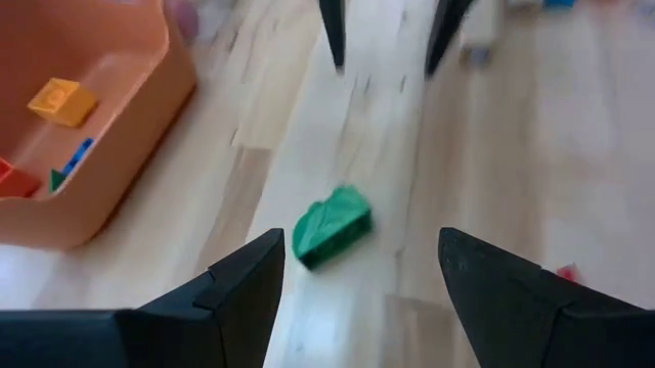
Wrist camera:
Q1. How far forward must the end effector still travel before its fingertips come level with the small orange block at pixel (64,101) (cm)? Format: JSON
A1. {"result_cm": 17.3}

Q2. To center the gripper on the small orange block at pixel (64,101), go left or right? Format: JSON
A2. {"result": "left"}

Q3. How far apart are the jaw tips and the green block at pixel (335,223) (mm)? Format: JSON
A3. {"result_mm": 68}

